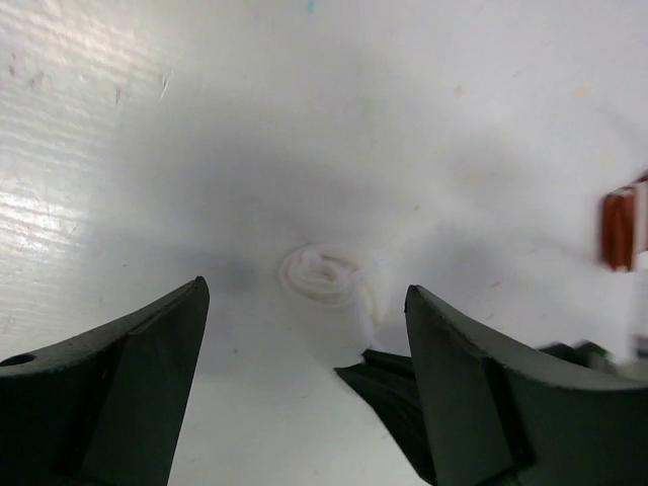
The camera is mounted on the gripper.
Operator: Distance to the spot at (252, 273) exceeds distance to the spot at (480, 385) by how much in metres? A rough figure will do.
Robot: around 0.14m
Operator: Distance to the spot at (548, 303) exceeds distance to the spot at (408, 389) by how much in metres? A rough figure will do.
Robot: around 0.14m
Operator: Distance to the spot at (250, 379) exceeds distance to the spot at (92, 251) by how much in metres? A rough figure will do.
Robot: around 0.05m
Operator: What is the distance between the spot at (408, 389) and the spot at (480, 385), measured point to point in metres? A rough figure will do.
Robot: around 0.13m
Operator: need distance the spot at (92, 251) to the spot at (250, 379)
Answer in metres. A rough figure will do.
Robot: around 0.12m
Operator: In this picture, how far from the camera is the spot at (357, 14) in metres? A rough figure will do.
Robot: around 0.21m
